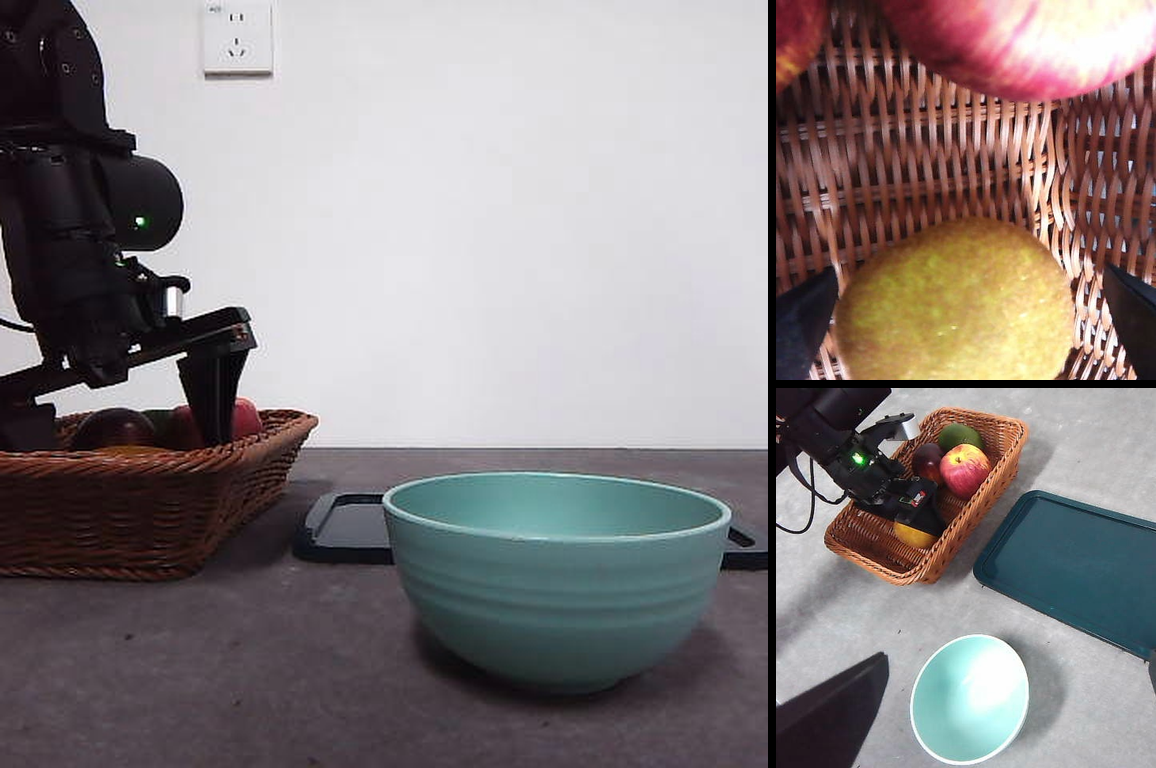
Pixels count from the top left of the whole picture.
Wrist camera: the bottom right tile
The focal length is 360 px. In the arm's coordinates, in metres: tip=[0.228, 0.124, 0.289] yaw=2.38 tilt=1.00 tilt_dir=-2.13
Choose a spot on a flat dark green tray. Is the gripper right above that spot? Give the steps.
Flat dark green tray: at (1101, 570)
Going straight down, the gripper lands at: (1102, 765)
Error right in the image ≈ 0.027 m
Error up in the image ≈ 0.207 m
Image right, in the arm's axes = (cos(yaw), sin(yaw)) = (cos(2.38), sin(2.38)) = (-0.724, 0.690)
Image up, in the arm's axes = (-sin(yaw), cos(yaw)) = (-0.690, -0.724)
Move = error right · image right + error up · image up = 0.027 · (-0.724, 0.690) + 0.207 · (-0.690, -0.724) = (-0.162, -0.131) m
Goal = tip + move = (0.228, 0.124) + (-0.162, -0.131) = (0.066, -0.007) m
Distance to move = √((-0.162)² + (-0.131)²) = 0.208 m
Lined up (within 0.02 m)? 0.208 ≥ 0.02, so no
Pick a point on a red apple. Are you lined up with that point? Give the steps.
Red apple: at (965, 468)
Going straight down, the gripper lands at: (1102, 765)
Error right in the image ≈ -0.128 m
Error up in the image ≈ 0.347 m
Image right, in the arm's axes = (cos(yaw), sin(yaw)) = (cos(2.38), sin(2.38)) = (-0.724, 0.690)
Image up, in the arm's axes = (-sin(yaw), cos(yaw)) = (-0.690, -0.724)
Move = error right · image right + error up · image up = -0.128 · (-0.724, 0.690) + 0.347 · (-0.690, -0.724) = (-0.147, -0.340) m
Goal = tip + move = (0.228, 0.124) + (-0.147, -0.340) = (0.081, -0.216) m
Distance to move = √((-0.147)² + (-0.340)²) = 0.370 m
Lined up (within 0.02 m)? 0.370 ≥ 0.02, so no
